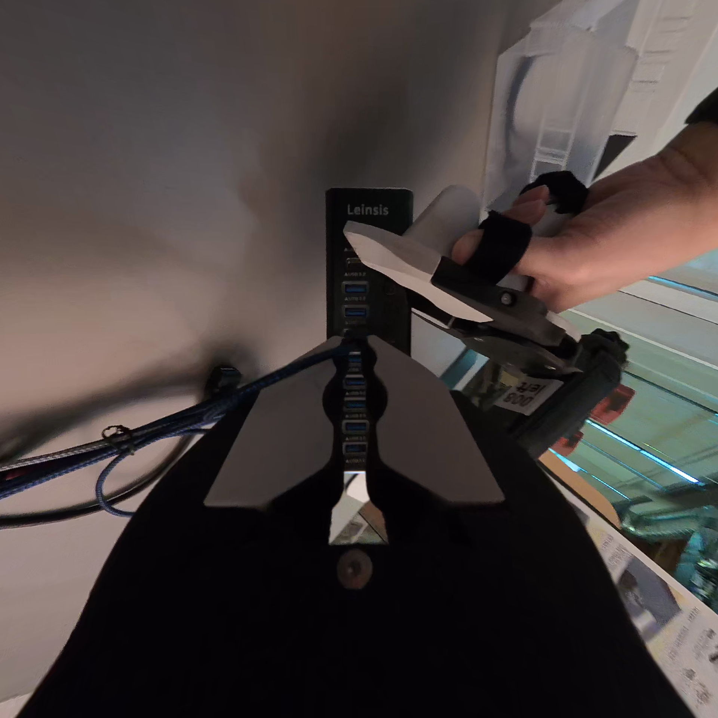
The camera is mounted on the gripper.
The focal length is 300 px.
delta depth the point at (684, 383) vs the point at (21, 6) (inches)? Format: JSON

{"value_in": 103.3}

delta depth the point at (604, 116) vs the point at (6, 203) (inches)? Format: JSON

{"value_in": 4.3}

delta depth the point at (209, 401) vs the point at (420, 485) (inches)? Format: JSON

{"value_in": 4.5}

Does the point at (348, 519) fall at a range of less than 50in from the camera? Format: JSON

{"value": true}

